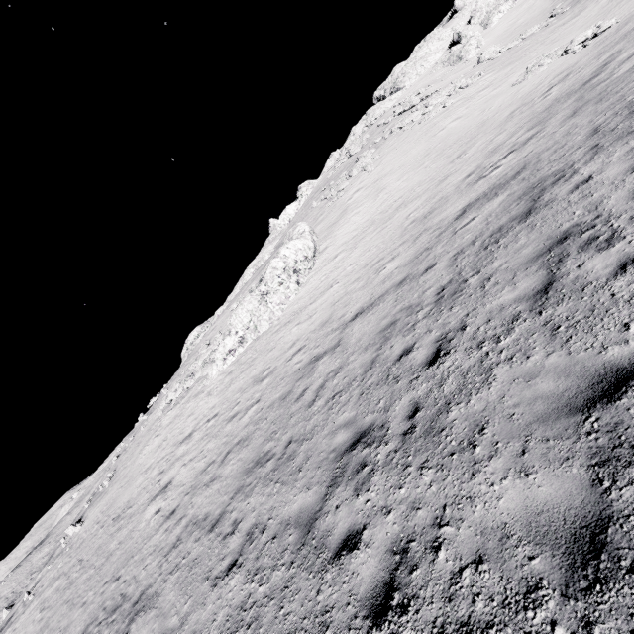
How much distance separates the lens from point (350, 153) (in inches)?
1623

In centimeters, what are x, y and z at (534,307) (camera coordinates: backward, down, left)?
(-548, -16, -376)

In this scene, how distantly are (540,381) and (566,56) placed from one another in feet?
86.6

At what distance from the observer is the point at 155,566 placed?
363 inches

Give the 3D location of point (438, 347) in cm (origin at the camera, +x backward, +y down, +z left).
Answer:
(-669, 64, -256)

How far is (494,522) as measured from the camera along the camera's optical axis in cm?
336

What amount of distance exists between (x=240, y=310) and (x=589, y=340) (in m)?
18.9

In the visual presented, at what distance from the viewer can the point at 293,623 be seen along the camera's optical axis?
431 cm

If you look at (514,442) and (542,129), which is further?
(542,129)

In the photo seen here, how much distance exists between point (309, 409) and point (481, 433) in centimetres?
551

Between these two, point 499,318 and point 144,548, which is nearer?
point 499,318

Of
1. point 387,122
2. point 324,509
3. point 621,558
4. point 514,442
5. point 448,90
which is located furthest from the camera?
point 387,122

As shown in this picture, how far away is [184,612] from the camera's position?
255 inches

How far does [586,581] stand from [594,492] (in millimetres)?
743

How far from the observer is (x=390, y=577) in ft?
12.4

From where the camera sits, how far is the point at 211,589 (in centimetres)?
635

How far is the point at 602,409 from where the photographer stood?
3.40 metres

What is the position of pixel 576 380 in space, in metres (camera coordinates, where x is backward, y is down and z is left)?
(-3.88, 0.78, -3.17)

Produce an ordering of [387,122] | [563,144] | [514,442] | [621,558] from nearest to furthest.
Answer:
[621,558] → [514,442] → [563,144] → [387,122]

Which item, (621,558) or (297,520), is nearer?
(621,558)

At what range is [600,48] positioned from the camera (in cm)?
1680

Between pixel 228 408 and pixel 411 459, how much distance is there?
11964 millimetres

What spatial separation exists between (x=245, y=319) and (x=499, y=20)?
7632cm
